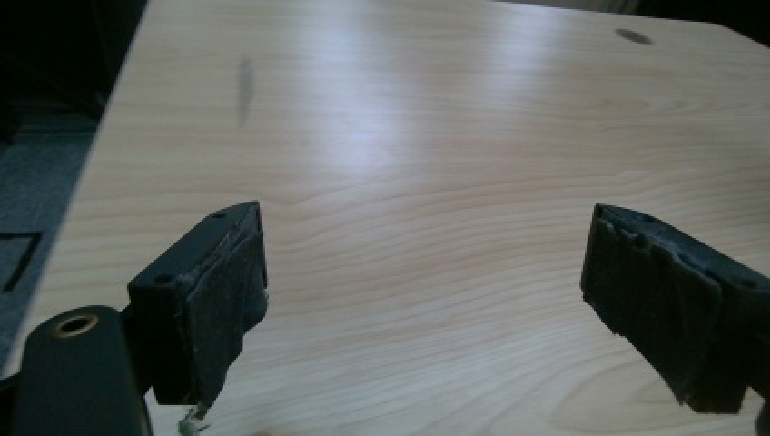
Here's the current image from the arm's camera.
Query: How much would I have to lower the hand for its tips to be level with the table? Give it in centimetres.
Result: 5.4 cm
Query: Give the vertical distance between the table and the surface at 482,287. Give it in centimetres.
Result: 0.0 cm
